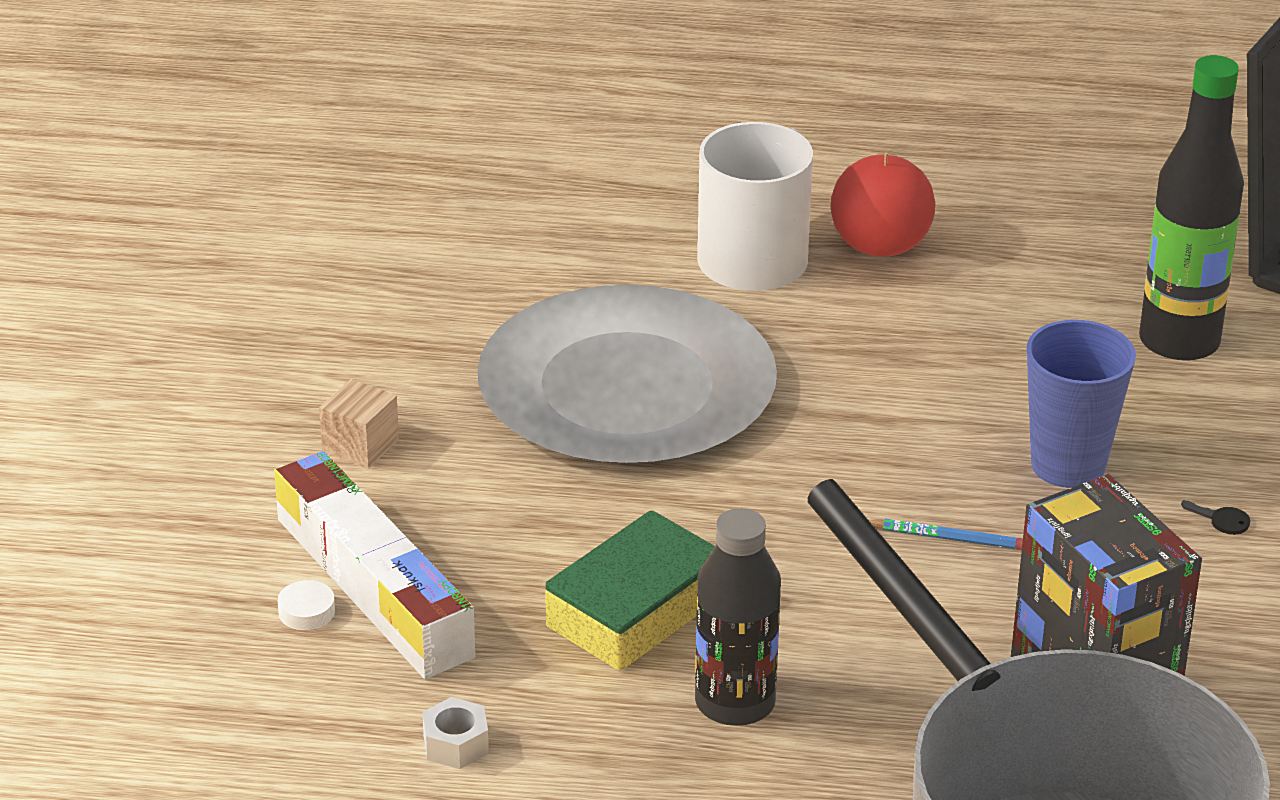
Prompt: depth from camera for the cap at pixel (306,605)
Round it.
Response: 2.0 meters.

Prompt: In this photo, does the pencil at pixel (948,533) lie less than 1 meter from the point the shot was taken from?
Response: No.

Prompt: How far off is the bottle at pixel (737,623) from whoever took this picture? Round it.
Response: 1.9 meters.

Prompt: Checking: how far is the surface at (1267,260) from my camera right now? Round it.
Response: 2.3 meters.

